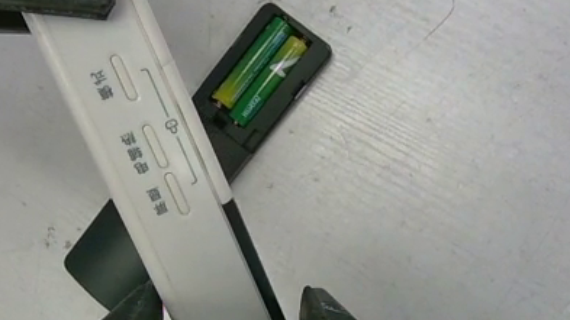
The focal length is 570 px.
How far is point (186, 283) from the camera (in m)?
0.133
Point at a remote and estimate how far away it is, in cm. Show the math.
Pixel: (119, 80)
Edges: (104, 179), (205, 134)
Size in pixels = √((205 - 104)² + (179 - 134)²) = 111 px
Real size ≈ 2.4 cm
Depth = focal length × real size / size in pixels = 570 × 2.4 / 111 = 12.3 cm
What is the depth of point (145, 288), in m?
0.138
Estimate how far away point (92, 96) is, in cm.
12.0
